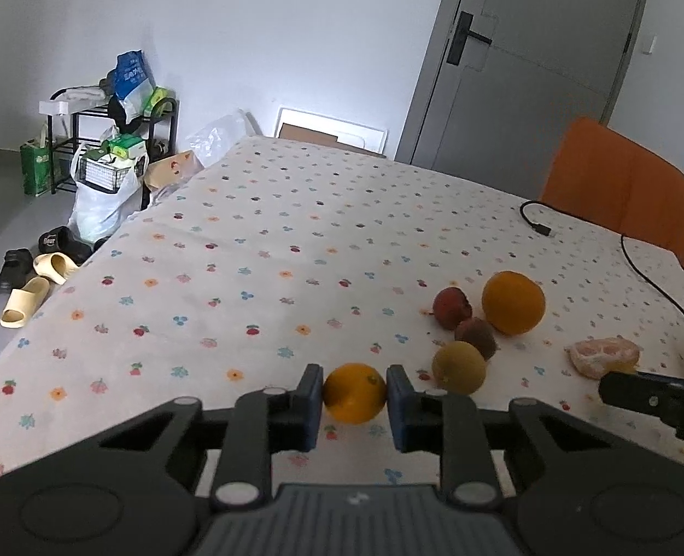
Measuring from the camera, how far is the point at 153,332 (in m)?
0.181

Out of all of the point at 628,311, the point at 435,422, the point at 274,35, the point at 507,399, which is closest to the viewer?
the point at 435,422

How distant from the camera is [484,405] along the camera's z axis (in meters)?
0.191

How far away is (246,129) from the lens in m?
1.476

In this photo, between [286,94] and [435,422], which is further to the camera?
[286,94]

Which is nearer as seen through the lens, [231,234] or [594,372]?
[594,372]

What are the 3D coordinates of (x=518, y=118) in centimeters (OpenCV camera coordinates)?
(73.5, -67.5, 151.3)

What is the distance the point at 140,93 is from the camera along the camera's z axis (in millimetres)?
1419

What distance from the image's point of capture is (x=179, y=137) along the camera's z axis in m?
1.676

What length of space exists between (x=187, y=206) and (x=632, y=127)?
1.717 m

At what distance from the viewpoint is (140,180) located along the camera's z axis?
4.641 feet

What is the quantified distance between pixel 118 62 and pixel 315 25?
809mm

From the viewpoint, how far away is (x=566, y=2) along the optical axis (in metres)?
1.210

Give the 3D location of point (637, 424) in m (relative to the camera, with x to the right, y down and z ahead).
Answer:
(0.182, 0.091, 0.193)

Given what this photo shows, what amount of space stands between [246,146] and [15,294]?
3.665ft

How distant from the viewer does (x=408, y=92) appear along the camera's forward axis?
5.008 ft

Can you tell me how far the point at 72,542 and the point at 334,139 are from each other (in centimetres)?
167.7

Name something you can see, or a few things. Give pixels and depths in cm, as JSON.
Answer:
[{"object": "small orange", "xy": [355, 393], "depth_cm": 13.6}]
